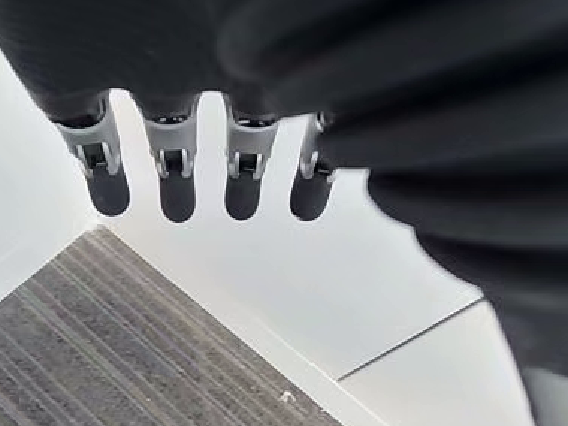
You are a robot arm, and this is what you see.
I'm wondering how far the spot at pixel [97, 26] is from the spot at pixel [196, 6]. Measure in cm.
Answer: 1.7cm.
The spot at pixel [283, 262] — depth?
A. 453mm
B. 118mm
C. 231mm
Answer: A
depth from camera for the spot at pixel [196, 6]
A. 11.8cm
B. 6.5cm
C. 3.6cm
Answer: B
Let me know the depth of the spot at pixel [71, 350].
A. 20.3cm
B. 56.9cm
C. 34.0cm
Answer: B
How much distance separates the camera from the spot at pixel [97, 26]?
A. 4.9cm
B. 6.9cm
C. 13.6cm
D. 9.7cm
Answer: B
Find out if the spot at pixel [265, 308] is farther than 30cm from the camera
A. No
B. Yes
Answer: B
